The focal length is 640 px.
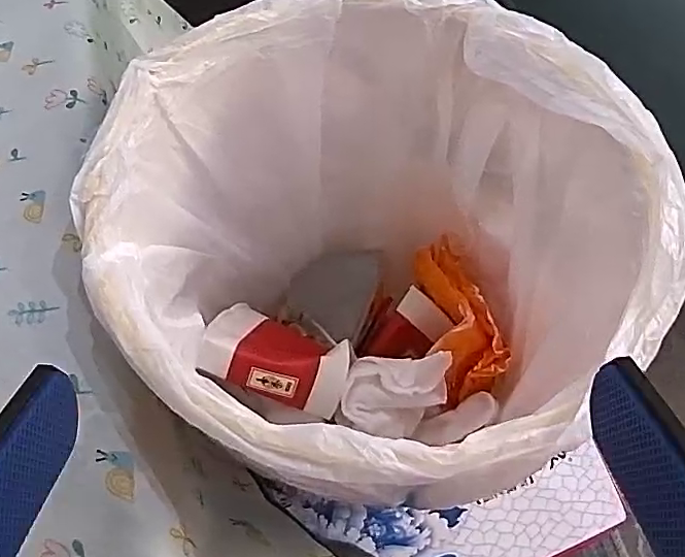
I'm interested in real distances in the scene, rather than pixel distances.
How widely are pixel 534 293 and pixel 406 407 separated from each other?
0.098 meters

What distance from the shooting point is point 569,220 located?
317 mm

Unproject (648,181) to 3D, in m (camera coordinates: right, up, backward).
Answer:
(0.131, 0.038, -0.249)

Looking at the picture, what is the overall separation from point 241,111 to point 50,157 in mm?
106

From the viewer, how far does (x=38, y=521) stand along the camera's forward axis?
20.8cm

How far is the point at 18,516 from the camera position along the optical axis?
0.087 meters

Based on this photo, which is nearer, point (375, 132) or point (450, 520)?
point (375, 132)

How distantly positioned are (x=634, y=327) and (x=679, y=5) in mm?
358

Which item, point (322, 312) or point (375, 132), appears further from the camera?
point (322, 312)

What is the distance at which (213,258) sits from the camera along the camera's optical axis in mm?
366

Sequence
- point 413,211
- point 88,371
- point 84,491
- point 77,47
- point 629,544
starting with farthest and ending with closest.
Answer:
point 629,544, point 413,211, point 77,47, point 88,371, point 84,491

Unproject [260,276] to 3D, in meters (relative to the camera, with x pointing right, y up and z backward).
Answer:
(-0.055, 0.001, -0.425)

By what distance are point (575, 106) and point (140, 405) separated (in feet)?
0.767

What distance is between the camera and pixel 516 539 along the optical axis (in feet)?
1.396

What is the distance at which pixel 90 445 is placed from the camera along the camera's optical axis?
223mm

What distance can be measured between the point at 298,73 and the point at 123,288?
172 millimetres

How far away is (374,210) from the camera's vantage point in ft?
1.389

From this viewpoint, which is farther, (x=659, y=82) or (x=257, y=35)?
(x=659, y=82)

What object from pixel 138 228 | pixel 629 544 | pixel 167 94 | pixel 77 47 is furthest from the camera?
pixel 629 544

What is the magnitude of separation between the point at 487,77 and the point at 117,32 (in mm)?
278

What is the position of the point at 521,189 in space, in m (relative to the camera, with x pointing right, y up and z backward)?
(0.100, 0.048, -0.343)

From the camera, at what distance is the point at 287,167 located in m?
0.387

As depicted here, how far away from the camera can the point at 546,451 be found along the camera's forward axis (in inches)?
7.71
